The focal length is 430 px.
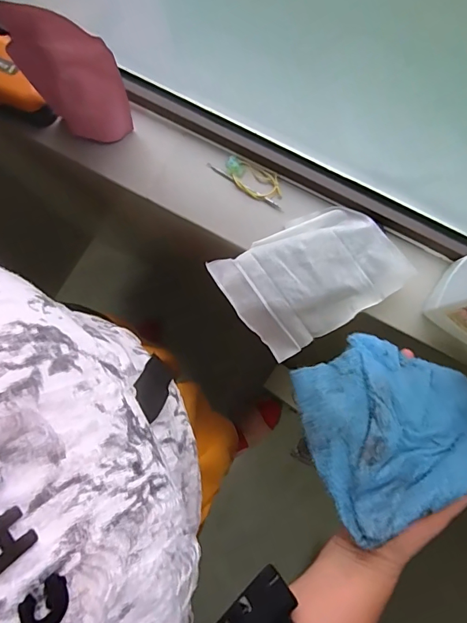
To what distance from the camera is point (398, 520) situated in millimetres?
369

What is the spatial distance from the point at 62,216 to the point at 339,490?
46.94 inches

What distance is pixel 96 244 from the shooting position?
140.7 cm

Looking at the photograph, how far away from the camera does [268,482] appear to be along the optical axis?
4.604 feet

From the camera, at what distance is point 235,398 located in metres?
1.418

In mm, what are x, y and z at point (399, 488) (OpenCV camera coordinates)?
(152, 157, 396)

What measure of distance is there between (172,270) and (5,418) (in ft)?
4.153

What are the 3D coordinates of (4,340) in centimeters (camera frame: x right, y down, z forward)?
(-11.7, 1.3, 22.5)

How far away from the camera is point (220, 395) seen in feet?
4.687

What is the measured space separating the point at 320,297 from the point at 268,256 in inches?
3.04

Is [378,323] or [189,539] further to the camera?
[378,323]

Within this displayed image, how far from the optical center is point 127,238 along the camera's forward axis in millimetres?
1402

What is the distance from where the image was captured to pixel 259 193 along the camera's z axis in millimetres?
524

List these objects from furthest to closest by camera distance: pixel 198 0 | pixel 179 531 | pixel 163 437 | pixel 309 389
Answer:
pixel 198 0 > pixel 309 389 > pixel 163 437 > pixel 179 531

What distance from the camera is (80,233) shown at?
54.18 inches

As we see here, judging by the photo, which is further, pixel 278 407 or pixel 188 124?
pixel 278 407

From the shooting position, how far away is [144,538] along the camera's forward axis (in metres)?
0.229

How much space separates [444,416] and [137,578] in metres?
0.316

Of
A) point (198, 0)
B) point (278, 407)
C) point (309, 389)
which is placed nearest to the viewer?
point (309, 389)

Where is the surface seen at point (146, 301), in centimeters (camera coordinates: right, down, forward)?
(-29.6, -4.5, 148.3)

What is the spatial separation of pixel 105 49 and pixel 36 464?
374 mm

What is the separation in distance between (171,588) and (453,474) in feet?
0.868
